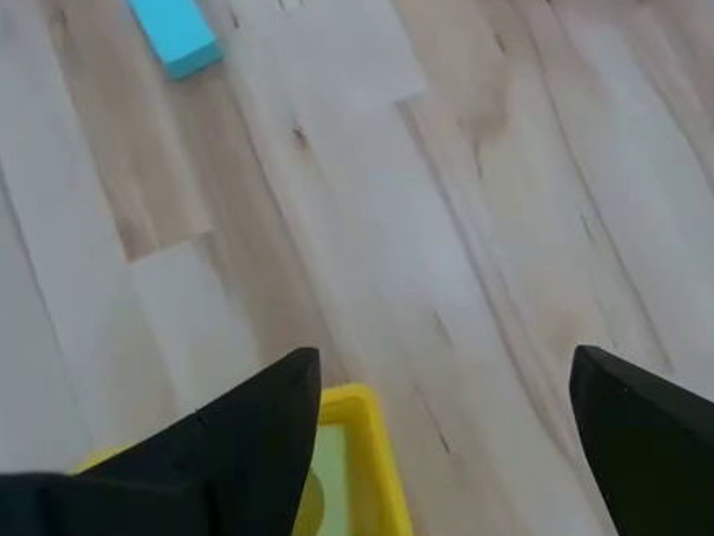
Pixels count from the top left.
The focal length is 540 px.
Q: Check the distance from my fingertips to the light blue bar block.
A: Around 240 millimetres
